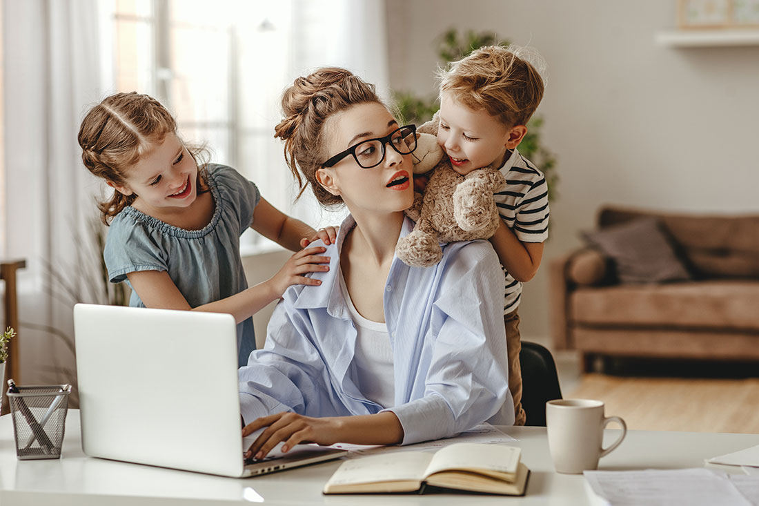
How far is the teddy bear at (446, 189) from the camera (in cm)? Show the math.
Endpoints: (437, 112), (410, 265)
Real span ≈ 26.5 cm
Span in pixels = √((437 − 410)² + (265 − 112)²) = 155 px
Focal length ≈ 1710 px
Depth = focal length × real span ÷ span in pixels = 1710 × 26.5 ÷ 155 = 292.4 cm
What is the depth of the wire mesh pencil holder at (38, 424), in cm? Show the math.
Endpoints: (38, 386), (38, 459)
Real span ≈ 11.7 cm
Span in pixels = 459 − 386 = 73 px
Depth = focal length × real span ÷ span in pixels = 1710 × 11.7 ÷ 73 = 274.1 cm
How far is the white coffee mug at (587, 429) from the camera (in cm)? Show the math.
Endpoints: (547, 435), (626, 435)
Real span ≈ 11.9 cm
Span in pixels = 626 − 547 = 79 px
Depth = focal length × real span ÷ span in pixels = 1710 × 11.9 ÷ 79 = 257.6 cm
